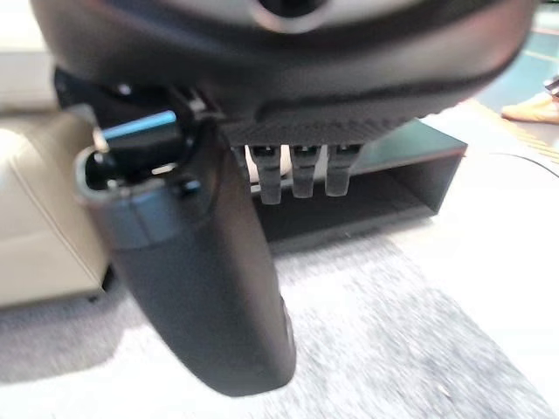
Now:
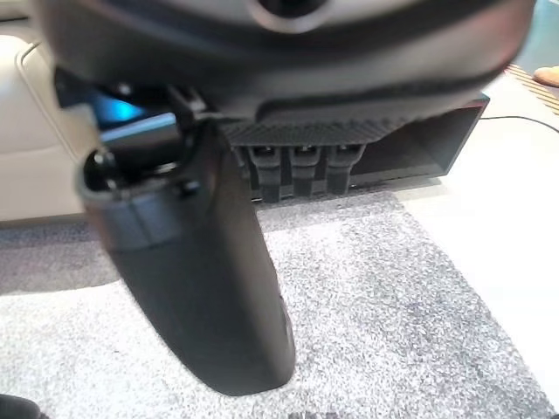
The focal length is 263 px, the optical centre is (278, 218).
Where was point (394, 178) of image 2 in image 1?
[387, 223]
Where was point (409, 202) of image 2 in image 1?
[406, 246]
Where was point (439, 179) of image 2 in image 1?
[431, 219]
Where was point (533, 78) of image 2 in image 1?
[501, 115]
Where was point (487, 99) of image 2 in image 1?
[465, 145]
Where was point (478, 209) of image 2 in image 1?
[476, 247]
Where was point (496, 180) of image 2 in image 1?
[487, 215]
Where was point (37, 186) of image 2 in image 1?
[23, 267]
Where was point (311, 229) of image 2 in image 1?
[311, 283]
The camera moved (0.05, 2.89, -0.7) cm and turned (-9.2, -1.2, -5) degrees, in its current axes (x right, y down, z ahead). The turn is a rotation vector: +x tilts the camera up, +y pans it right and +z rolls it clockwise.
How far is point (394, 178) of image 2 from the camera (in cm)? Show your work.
Match in image 1: (387, 223)
Lens distortion: small
Corrected for the turn = (387, 223) rotated by (9.2, 1.2, 5) degrees = (395, 190)
Disparity in y = 190 − 178 = 12 px
Pixels from centre = 190 − 218 = -28 px
Depth = (focal length × move down − pixels from centre × move ahead) ÷ disparity = (263 × 2.89 − (-28) × (-0.7)) ÷ 12 = (760.07 − 19.6) ÷ 12 = 740.47 ÷ 12 = 61.7 cm
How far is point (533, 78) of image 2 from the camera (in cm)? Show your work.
Match in image 1: (501, 115)
Lens distortion: small
Corrected for the turn = (501, 115) rotated by (9.2, 1.2, 5) degrees = (539, 83)
Disparity in x = 539 − 533 = 6 px, too small to triangulate
Estimated depth ≈ 104.5 cm
